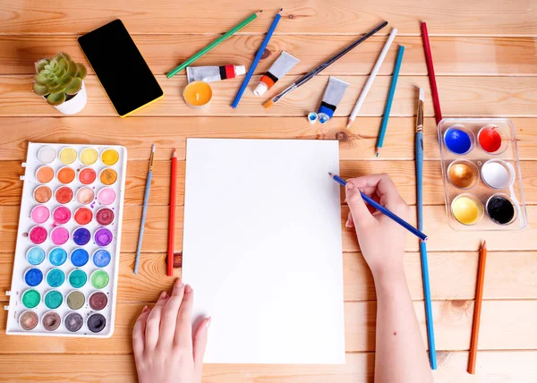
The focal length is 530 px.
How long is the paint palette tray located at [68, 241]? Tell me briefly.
The longest side of the paint palette tray located at [68, 241] is approximately 10.2 inches.
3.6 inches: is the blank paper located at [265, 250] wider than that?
yes
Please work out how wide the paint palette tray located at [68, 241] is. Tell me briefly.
In reality, the paint palette tray located at [68, 241] is 5.4 inches wide.
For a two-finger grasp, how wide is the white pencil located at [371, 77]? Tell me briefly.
The physical width of the white pencil located at [371, 77] comes out to 0.3 inches.
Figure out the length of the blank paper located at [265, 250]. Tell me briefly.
The length of the blank paper located at [265, 250] is about 12.1 inches.
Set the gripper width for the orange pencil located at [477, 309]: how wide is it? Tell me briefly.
The orange pencil located at [477, 309] measures 0.3 inches across.
